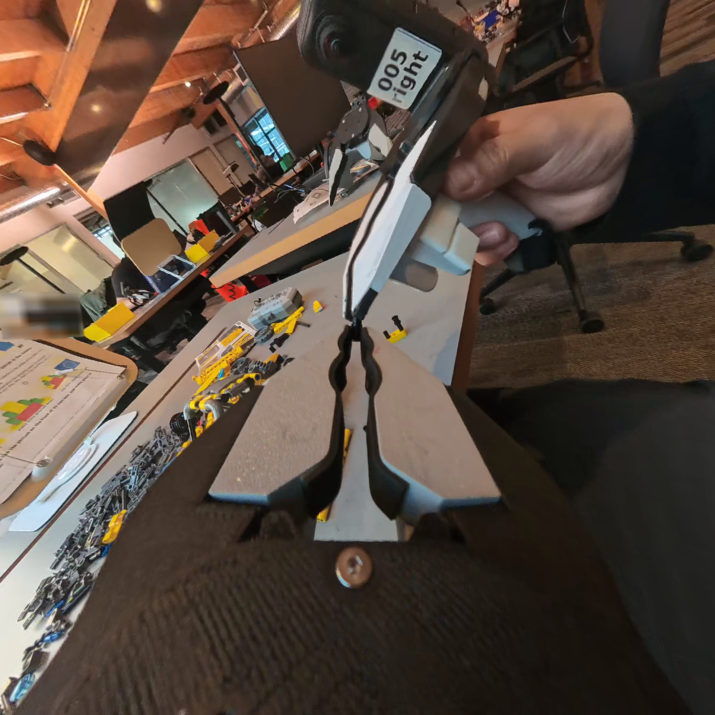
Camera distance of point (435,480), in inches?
Depth: 2.7 inches.

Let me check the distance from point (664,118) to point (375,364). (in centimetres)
They're about 21.0 centimetres apart.

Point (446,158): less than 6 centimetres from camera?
No

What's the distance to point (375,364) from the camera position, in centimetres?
I'd say 10.4 centimetres.

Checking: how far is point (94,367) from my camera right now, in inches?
Close to 22.7 inches.

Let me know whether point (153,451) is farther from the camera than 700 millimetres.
No

